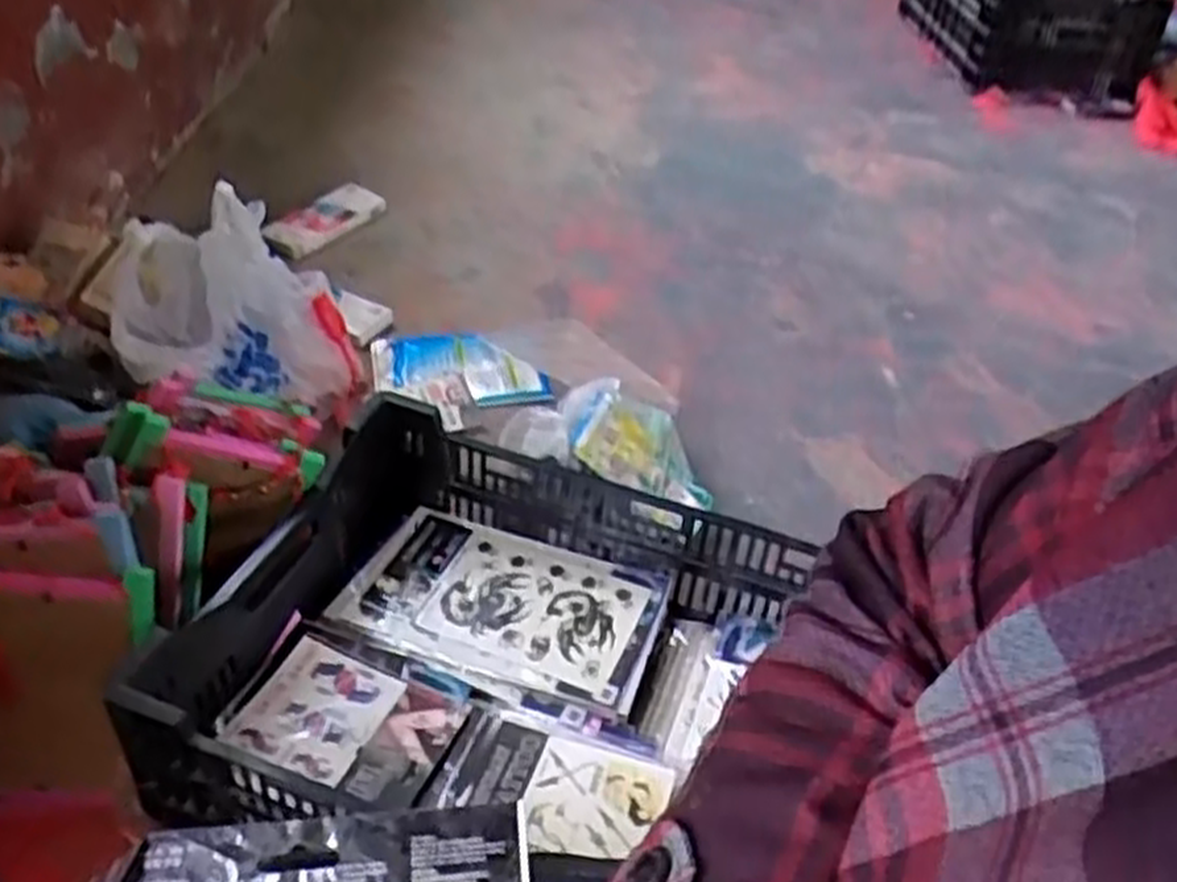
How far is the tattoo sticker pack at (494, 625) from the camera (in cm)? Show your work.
Endpoints: (359, 571), (649, 657)
True span ≈ 29.0 cm
Span in the image = √((649 - 359)² + (657 - 571)²) = 302 px
Focal length ≈ 1010 px
Distance = focal length · true span / span in the image = 1010 · 29.0 / 302 = 97.0 cm
